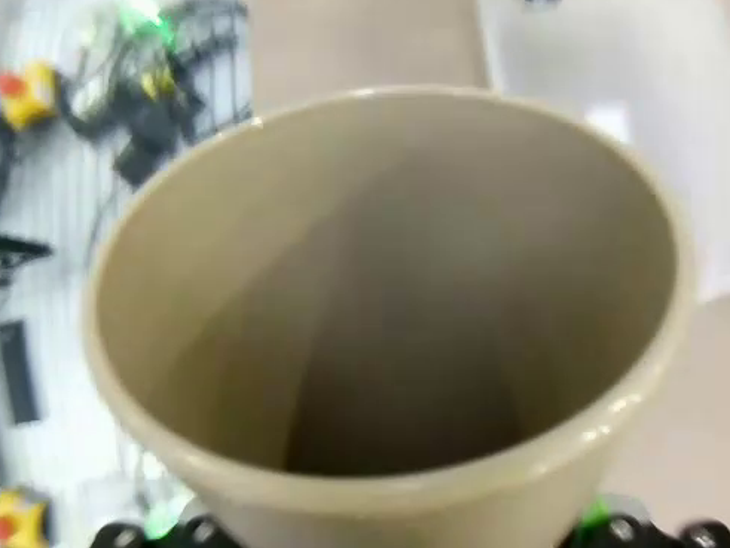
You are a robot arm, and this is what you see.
What's the as-the-crow-flies distance from the point at (330, 85) to the point at (588, 51), in cm? Return JSON. Answer: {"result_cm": 24.8}
What's the as-the-crow-flies distance from the point at (721, 481) to the point at (643, 5), in cm? Return JSON. Answer: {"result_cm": 47.8}
What's the as-the-crow-flies distance from the point at (39, 340) to the point at (48, 89), in cm? Return JSON. Answer: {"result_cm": 35.0}
